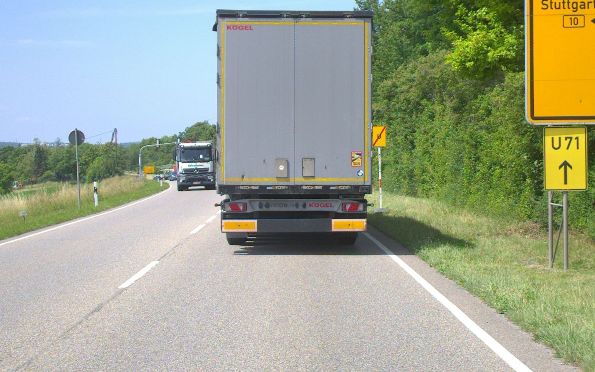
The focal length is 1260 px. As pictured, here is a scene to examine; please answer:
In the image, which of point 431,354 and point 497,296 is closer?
point 431,354

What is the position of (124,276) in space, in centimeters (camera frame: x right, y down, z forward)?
(-236, 122, 1715)

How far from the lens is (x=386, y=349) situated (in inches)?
411

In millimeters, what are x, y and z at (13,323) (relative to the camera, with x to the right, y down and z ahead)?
(-2765, 1325, 12304)

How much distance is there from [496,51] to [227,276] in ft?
67.3

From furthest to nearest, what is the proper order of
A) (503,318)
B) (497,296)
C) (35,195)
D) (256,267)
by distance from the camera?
(35,195), (256,267), (497,296), (503,318)

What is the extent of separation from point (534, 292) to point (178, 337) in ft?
15.0

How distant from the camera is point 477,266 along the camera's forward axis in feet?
60.6

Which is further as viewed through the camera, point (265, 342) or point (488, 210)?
point (488, 210)

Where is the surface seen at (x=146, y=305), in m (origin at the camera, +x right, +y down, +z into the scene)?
(-1.61, 1.27, 13.40)

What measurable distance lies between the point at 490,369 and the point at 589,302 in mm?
4284

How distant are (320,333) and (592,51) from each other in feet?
25.6

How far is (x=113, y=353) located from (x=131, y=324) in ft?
6.06

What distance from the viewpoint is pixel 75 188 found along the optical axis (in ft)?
179

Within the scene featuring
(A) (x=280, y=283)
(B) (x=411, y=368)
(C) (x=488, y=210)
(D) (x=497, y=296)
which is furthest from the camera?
(C) (x=488, y=210)

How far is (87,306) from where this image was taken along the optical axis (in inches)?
529

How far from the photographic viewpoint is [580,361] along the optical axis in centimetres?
953

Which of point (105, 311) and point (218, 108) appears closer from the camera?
point (105, 311)

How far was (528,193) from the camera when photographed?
1173 inches

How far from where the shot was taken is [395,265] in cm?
1863

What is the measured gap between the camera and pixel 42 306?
1374 cm

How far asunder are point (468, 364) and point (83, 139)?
38264 mm

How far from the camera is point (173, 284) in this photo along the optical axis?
51.8 ft
